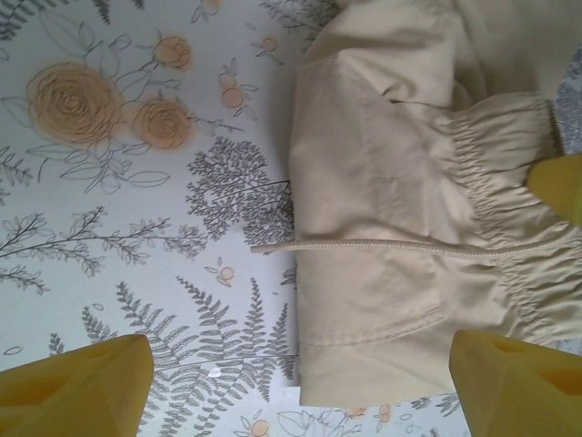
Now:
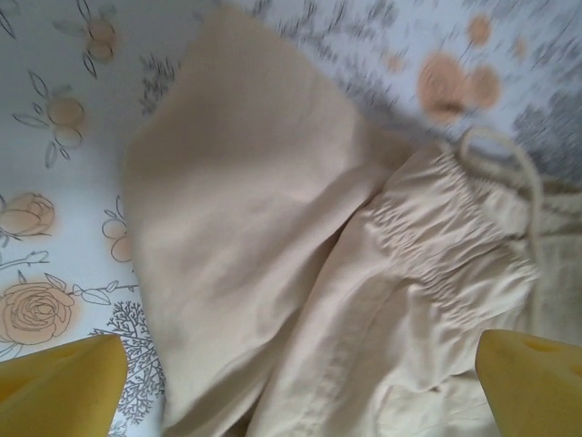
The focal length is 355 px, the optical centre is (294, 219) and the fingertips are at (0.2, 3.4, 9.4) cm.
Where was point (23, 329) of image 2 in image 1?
[153, 133]
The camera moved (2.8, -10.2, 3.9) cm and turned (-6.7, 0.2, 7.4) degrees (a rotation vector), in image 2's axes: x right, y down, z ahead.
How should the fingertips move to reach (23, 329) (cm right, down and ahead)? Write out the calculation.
Same point in image 1: (153, 133)
Lens distortion: small
Without the rotation = (153, 133) rotated by (6.7, -0.2, -7.4) degrees = (134, 107)
Parallax in y = 107 - 329 = -222 px
Pixels from centre = 107 - 219 = -112 px
Depth = (focal length · move down - pixels from centre · move ahead) / parallax = (355 · (-10.2) - (-112) · 3.9) / (-222) = (-3621 - (-436.8)) / (-222) = -3184.2 / (-222) = 14.3 cm
Right of the camera ≈ -11.1 cm
Down from the camera ≈ 4.5 cm
From the fingertips = (right, down, depth) - fingertips = (-11.1, 4.5, 14.3) - (0.2, 3.4, 9.4) = (-11.3, 1.1, 4.9) cm
Between the fingers? no
